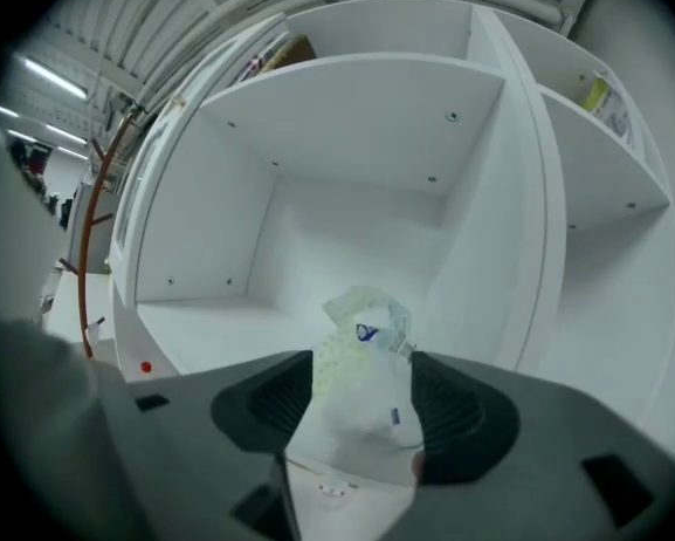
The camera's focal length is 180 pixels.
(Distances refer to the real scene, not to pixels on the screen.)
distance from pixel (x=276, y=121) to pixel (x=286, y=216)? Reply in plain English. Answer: Roughly 0.203m.
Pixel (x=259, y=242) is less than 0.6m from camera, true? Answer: yes
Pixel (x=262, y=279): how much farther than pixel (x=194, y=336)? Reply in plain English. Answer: That's about 0.209m.
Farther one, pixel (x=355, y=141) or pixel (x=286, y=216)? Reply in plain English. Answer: That would be pixel (x=286, y=216).
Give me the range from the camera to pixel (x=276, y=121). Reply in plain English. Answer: I'd say 0.201m.
